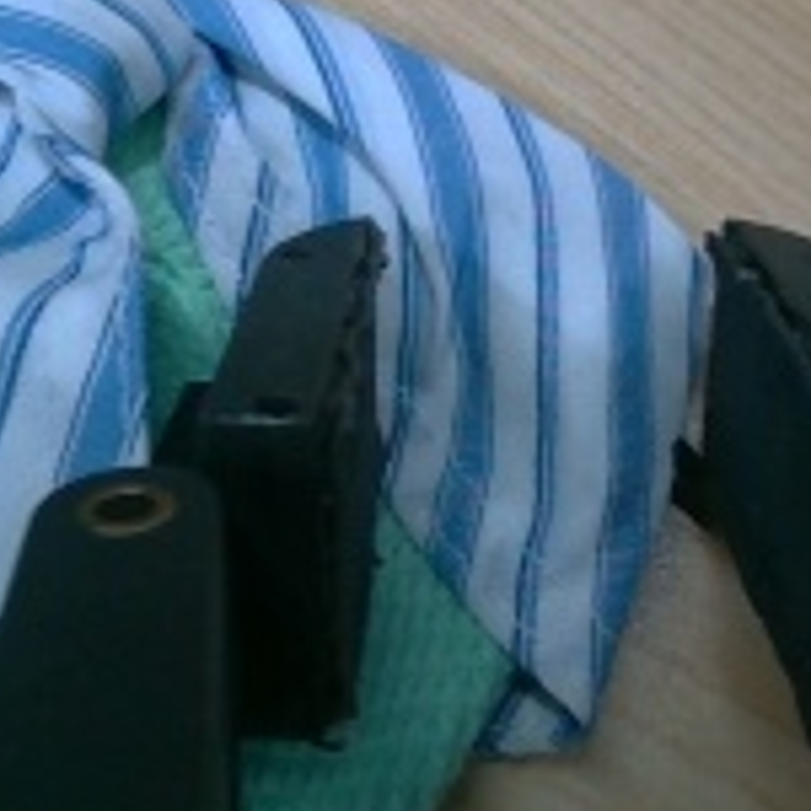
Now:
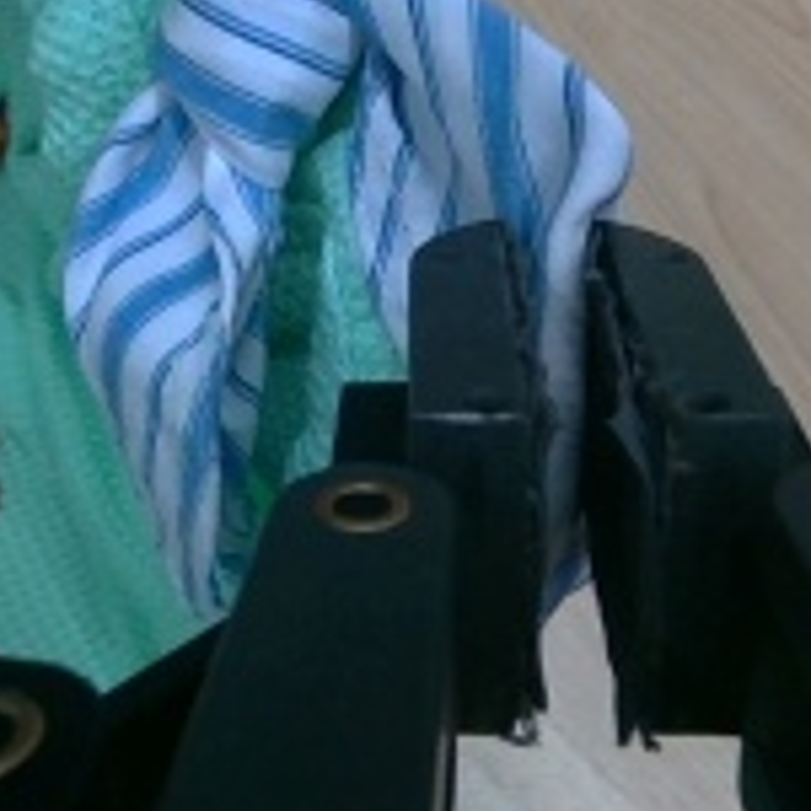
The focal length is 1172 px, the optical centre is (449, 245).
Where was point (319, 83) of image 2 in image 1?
moved
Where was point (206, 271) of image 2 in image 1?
moved
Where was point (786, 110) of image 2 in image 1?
out of view
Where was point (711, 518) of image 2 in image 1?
on the gripper
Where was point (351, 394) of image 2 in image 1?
on the gripper
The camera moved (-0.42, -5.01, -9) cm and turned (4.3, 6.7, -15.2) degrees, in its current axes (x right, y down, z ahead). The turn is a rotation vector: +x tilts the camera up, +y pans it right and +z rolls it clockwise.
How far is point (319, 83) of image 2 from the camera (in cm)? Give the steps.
Same point in image 1: it moved, so can't triangulate
Depth by eye: about 10.1 cm
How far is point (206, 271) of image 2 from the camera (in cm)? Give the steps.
Same point in image 1: it moved, so can't triangulate
Depth by eye: about 9.9 cm
